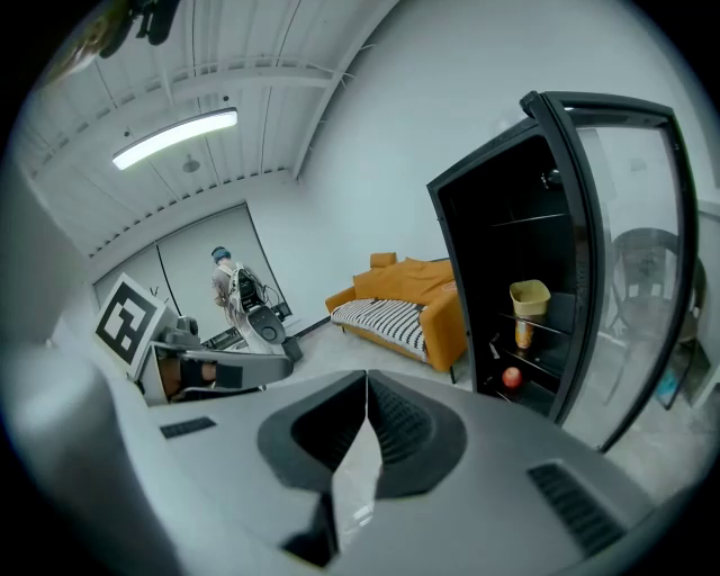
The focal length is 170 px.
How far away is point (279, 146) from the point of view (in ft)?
6.46

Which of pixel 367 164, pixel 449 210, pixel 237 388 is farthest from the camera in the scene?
pixel 367 164

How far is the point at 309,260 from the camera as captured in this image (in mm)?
2844

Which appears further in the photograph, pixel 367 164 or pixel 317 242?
pixel 317 242

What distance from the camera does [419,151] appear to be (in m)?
1.00

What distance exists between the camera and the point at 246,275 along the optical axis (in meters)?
1.65

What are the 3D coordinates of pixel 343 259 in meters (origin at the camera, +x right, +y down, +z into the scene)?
(-0.316, -0.420, 2.573)

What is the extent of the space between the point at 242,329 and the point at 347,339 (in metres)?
1.20

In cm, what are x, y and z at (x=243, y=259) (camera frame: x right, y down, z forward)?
(-200.5, -45.3, 245.4)

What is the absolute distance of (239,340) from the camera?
2.36 m

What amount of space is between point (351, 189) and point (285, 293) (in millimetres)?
1908

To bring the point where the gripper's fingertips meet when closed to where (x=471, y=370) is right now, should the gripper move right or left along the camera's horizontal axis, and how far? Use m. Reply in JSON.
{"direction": "right", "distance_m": 0.429}

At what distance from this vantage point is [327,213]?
2.44 meters

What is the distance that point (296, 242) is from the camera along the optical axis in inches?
108.50

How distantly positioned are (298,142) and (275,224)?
138.8 centimetres

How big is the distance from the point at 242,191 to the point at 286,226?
1.01 meters

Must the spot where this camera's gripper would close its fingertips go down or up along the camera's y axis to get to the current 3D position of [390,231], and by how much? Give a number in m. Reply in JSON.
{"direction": "up", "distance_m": 0.597}

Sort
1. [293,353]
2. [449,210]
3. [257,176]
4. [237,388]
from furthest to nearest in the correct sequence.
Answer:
[257,176] > [293,353] > [449,210] > [237,388]

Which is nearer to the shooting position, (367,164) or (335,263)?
(367,164)

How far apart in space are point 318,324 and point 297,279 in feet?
2.83

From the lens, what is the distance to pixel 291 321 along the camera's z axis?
2.69 metres

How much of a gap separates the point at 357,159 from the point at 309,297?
2.18 metres

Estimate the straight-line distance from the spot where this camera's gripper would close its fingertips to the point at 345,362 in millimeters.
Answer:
1633

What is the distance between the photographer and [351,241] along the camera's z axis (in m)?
2.22

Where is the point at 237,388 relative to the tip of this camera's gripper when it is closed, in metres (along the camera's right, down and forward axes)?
(-0.100, 0.034, 0.005)

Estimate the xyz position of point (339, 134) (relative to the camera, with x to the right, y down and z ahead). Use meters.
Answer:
(-0.289, -1.755, 1.556)
